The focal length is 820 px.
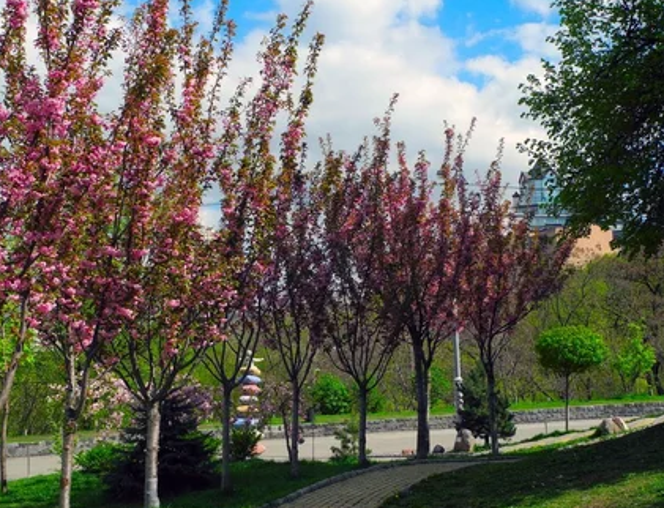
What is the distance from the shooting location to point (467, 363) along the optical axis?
48169mm

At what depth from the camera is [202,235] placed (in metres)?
13.9

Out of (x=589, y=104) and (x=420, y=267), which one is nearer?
(x=589, y=104)

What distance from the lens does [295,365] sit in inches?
720

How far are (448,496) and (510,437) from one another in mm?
15132

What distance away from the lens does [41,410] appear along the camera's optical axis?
40119mm

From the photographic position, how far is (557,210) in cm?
1816

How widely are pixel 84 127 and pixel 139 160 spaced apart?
1316 mm

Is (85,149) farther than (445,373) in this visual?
No

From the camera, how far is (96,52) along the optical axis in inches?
409

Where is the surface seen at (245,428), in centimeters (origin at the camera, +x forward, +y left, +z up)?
(2402, 254, -510)

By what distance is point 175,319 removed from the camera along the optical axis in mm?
12691

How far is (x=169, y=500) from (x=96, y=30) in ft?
30.1

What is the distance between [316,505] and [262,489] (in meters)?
1.89

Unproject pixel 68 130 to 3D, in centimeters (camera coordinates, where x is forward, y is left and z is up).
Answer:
(1012, 324, 152)

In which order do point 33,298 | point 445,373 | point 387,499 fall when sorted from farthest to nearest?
point 445,373 > point 387,499 > point 33,298

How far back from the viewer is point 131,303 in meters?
11.5

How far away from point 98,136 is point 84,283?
2.14m

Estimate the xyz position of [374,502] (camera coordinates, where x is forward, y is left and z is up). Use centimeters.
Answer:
(1407, -73, -426)

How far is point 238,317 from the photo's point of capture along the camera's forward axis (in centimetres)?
1663

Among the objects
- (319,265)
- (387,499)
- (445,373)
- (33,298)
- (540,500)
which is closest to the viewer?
(33,298)

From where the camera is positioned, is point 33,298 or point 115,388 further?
point 115,388

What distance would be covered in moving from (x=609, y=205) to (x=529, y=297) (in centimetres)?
512
